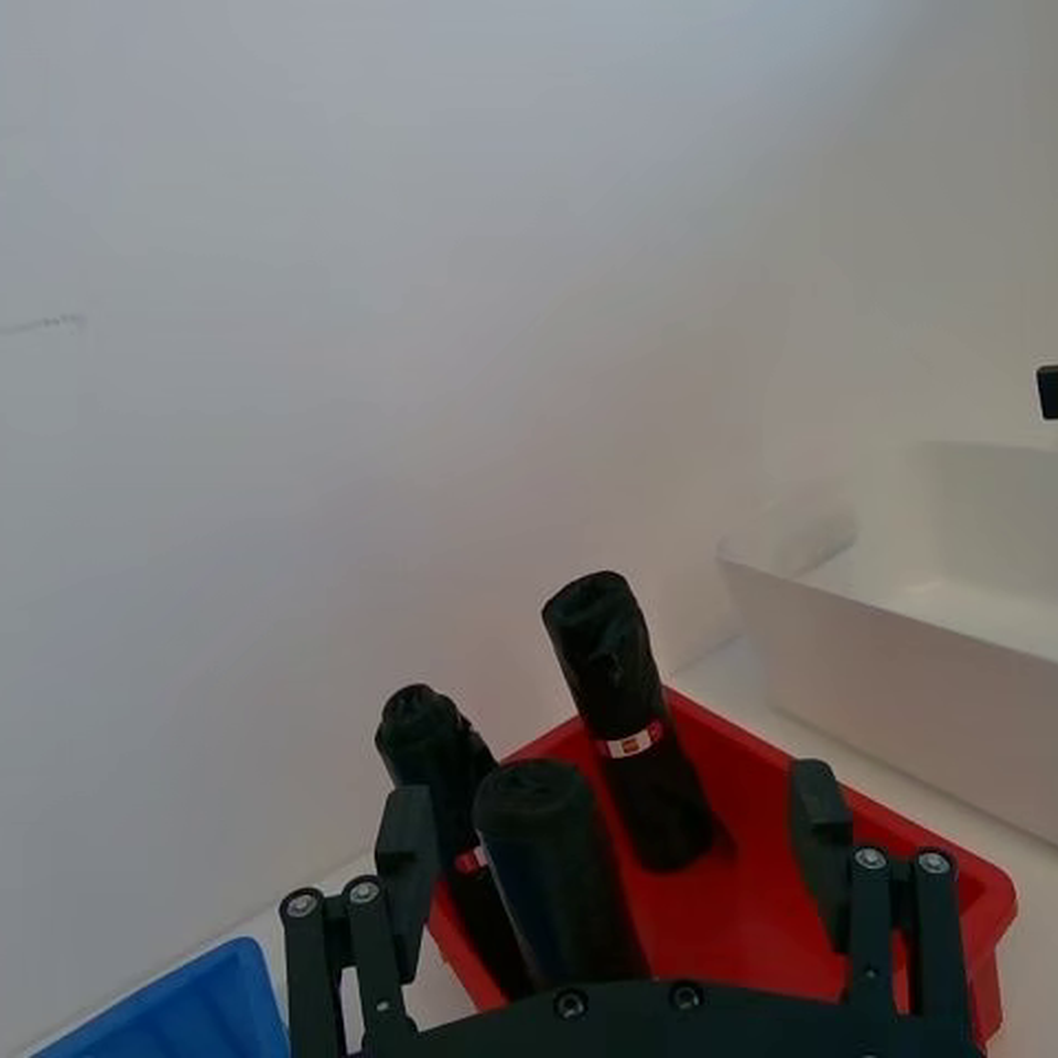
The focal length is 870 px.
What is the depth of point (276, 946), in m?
0.493
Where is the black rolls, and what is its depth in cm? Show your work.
Location: (560, 871)
Opposite edges: (501, 894), (612, 858)
Apparent size = sqrt((612 - 501)^2 + (894 - 858)^2) = 117 px
True size: about 3.8 cm
Depth = focal length * true size / apparent size = 870 * 3.8 / 117 = 28.3 cm
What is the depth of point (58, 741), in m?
0.448
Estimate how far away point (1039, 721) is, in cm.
36.9
